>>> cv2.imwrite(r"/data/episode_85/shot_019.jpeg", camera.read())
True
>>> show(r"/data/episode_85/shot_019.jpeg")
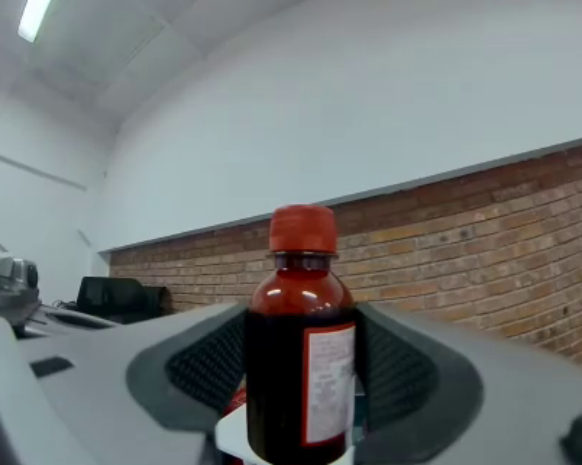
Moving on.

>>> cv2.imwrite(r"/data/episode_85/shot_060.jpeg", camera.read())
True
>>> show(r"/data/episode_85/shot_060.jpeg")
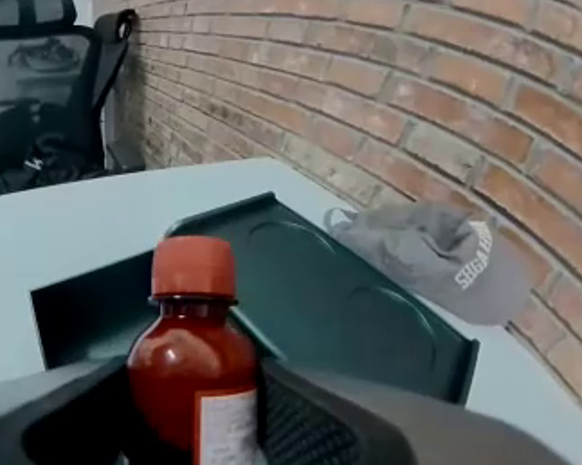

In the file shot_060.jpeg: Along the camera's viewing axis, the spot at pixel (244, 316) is 17.9 cm out.
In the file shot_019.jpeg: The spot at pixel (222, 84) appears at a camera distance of 135.5 cm.
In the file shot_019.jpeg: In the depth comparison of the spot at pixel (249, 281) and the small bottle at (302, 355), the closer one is the small bottle at (302, 355).
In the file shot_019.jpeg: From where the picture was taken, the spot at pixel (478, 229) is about 70.3 cm away.
